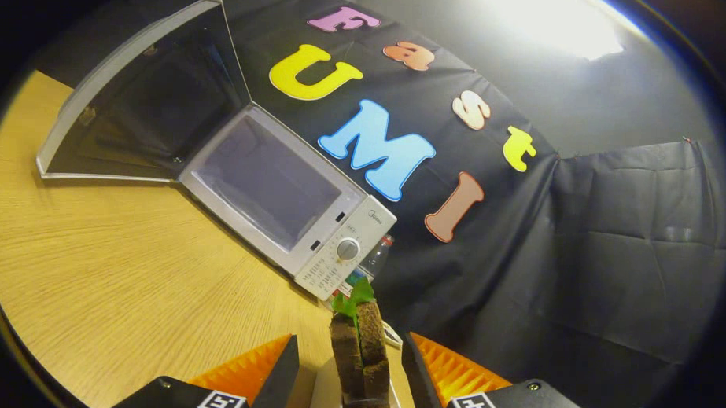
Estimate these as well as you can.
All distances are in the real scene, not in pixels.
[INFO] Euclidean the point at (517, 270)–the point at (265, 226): 92.4 centimeters
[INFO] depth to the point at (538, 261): 84.5 centimeters
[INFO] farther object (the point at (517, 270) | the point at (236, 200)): the point at (517, 270)
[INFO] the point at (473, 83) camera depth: 106.8 centimeters
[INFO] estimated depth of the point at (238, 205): 42.8 centimeters
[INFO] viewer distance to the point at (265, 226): 44.4 centimeters
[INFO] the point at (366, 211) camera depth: 47.1 centimeters
